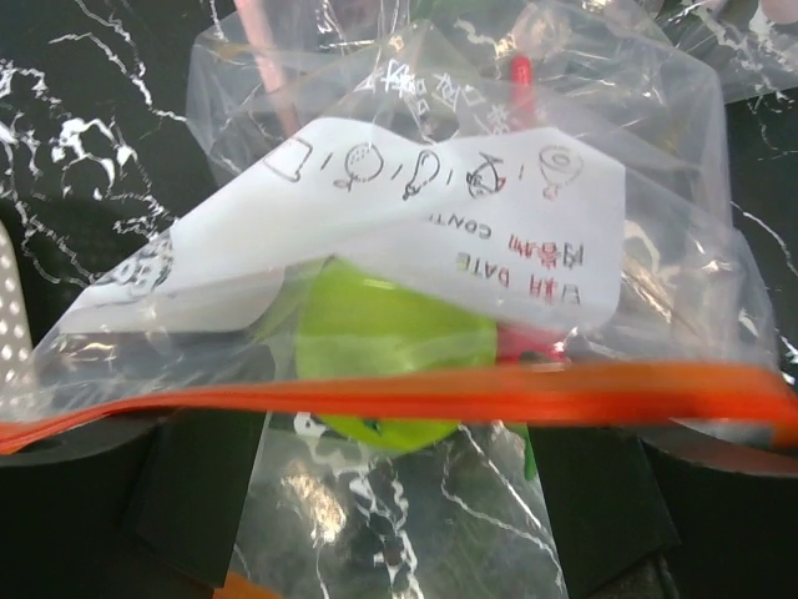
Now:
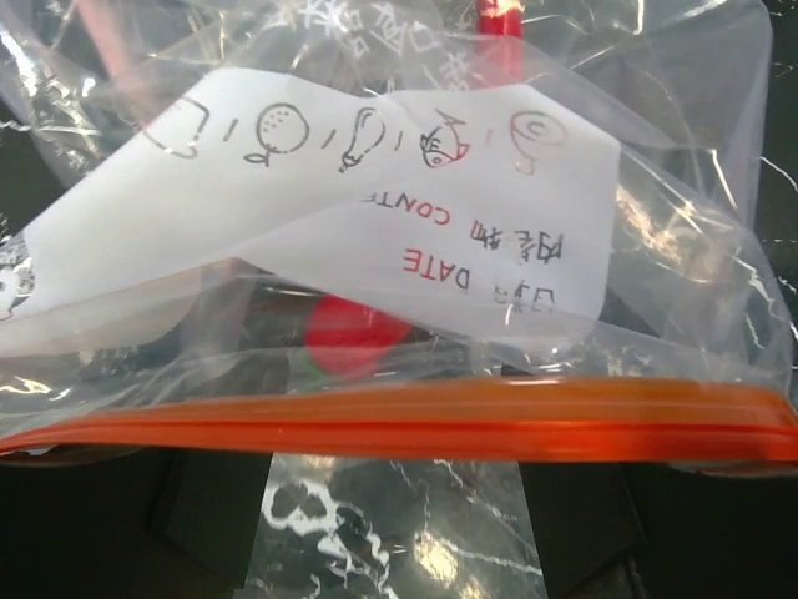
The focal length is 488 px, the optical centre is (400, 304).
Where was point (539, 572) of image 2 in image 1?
[534, 540]
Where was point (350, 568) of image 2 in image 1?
[374, 509]
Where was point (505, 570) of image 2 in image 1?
[505, 532]
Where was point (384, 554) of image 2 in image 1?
[404, 502]
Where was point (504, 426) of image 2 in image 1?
moved
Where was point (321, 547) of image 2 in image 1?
[352, 486]
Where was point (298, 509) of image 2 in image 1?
[338, 451]
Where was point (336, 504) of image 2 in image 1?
[370, 451]
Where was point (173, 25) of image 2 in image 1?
[306, 57]
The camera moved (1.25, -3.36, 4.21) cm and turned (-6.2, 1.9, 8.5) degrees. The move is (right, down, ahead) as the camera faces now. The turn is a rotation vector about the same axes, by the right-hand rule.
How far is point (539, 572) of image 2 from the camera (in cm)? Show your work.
In image 1: (534, 540)
Lens distortion: small
Corrected for the turn = (534, 540) rotated by (6.2, -1.9, -8.5) degrees = (539, 457)
Shift in y = 457 - 572 = -115 px
Pixels from centre = 457 - 304 = 153 px
Depth = (focal length * move down - pixels from centre * move ahead) / shift = (488 * (-3.36) - 153 * 4.21) / (-115) = (-1639.68 - 644.13) / (-115) = -2283.81 / (-115) = 19.9 cm
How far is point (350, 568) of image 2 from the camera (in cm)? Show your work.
In image 1: (374, 509)
Lens distortion: small
Corrected for the turn = (374, 509) rotated by (6.2, -1.9, -8.5) degrees = (385, 452)
Shift in y = 452 - 568 = -116 px
Pixels from centre = 452 - 304 = 148 px
Depth = (focal length * move down - pixels from centre * move ahead) / shift = (488 * (-3.36) - 148 * 4.21) / (-116) = (-1639.68 - 623.08) / (-116) = -2262.76 / (-116) = 19.5 cm
